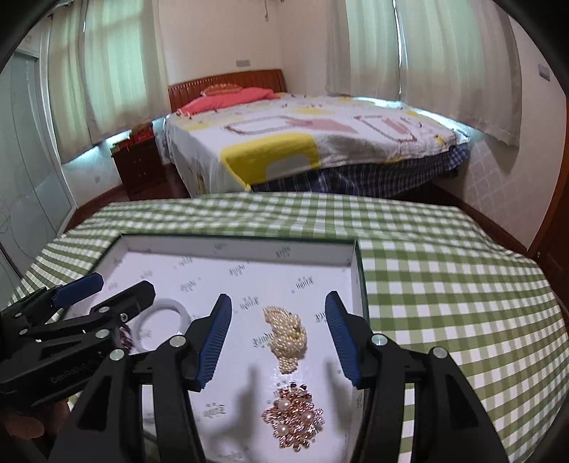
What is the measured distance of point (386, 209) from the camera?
347 mm

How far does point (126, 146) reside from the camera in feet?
4.860

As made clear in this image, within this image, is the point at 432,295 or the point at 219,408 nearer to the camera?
the point at 219,408

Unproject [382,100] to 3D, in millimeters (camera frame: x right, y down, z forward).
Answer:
(792, -1084, 1235)

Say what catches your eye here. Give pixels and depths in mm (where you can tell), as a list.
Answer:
- green checked tablecloth [444,284]: 193 mm
- white bangle [162,307]
- shallow white box [235,246]: 244 mm
- rose-gold pearl brooch [295,420]: 112 mm

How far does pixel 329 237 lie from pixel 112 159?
2.534 m

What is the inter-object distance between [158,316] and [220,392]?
0.108 meters

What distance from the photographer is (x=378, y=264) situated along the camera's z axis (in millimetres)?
224

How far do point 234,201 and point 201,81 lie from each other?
2.276 meters

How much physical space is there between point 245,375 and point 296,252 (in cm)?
13.4

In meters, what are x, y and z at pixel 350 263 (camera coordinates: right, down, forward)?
(0.079, 0.019, 0.226)

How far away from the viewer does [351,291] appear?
205 mm

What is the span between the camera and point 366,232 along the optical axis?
294 mm

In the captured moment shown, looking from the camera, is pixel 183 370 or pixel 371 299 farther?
pixel 371 299

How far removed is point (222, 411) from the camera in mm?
129

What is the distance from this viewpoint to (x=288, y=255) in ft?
0.777

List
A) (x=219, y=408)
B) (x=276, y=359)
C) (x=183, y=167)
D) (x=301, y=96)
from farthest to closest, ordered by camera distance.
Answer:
(x=301, y=96) → (x=183, y=167) → (x=276, y=359) → (x=219, y=408)

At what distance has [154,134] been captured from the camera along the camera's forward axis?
161.3 centimetres
